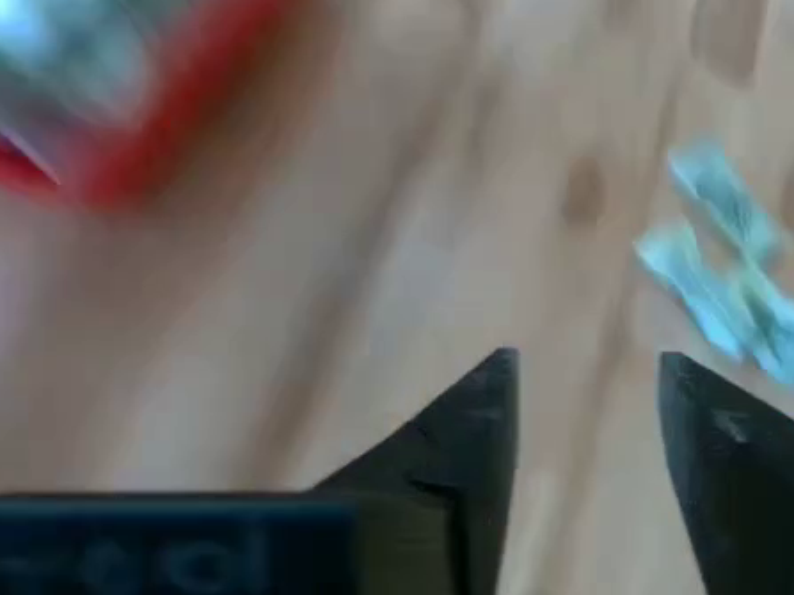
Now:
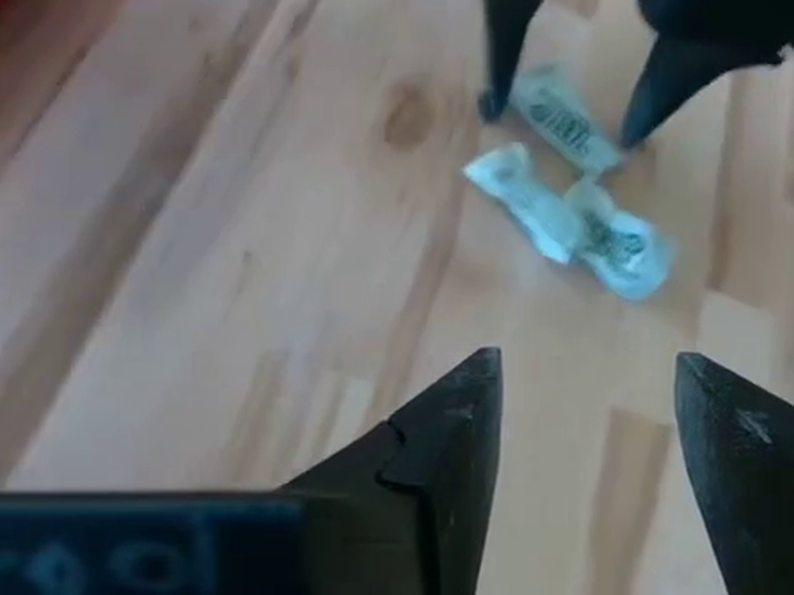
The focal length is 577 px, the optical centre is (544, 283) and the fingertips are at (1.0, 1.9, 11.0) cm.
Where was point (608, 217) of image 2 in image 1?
[768, 299]
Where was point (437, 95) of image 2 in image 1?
[612, 167]
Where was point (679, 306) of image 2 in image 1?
out of view
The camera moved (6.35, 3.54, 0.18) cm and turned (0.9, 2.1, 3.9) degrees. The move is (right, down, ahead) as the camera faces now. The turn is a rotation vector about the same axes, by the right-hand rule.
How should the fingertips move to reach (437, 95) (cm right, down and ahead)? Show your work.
Match in image 1: (612, 167)
Lens distortion: small
Without the rotation = (612, 167) rotated by (-0.9, -2.1, -3.9) degrees = (583, 173)
Parallax in x = 583 - 437 = 146 px
Pixels from centre = 583 - 544 = 39 px
Depth = (focal length * move right - pixels from centre * move ahead) / parallax = (577 * 6.35 - 39 * 0.18) / 146 = (3663.95 - 7.02) / 146 = 3656.93 / 146 = 25.0 cm
Right of the camera = (x - centre x) * depth / focal length = (437 - 544) * 25.0 / 577 = -4.6 cm
Down from the camera = (y - centre y) * depth / focal length = (95 - 283) * 25.0 / 577 = -8.1 cm
Offset = (right, down, depth) - fingertips = (-4.6, -8.1, 25.0) - (1.0, 1.9, 11.0) = (-5.6, -10.0, 14.0) cm
If I closed now, would that point be between the fingertips? no
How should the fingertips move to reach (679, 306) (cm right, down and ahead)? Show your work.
Match in image 1: out of view, so can't triangulate
Depth ~ 27.0 cm
Right of the camera = (x - centre x) * depth / focal length = (679 - 544) * 27.0 / 577 = 6.3 cm
Down from the camera = (y - centre y) * depth / focal length = (306 - 283) * 27.0 / 577 = 1.1 cm
Offset = (right, down, depth) - fingertips = (6.3, 1.1, 27.0) - (1.0, 1.9, 11.0) = (5.3, -0.8, 16.0) cm
If I closed now, would that point be between the fingertips? no
